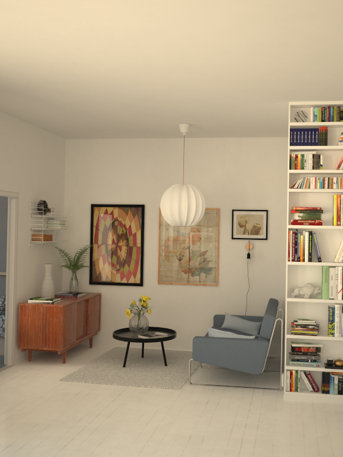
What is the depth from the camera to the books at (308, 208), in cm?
525.0
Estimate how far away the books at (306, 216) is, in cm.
524.3
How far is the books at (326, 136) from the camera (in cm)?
523.9
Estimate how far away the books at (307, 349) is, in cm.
521.6
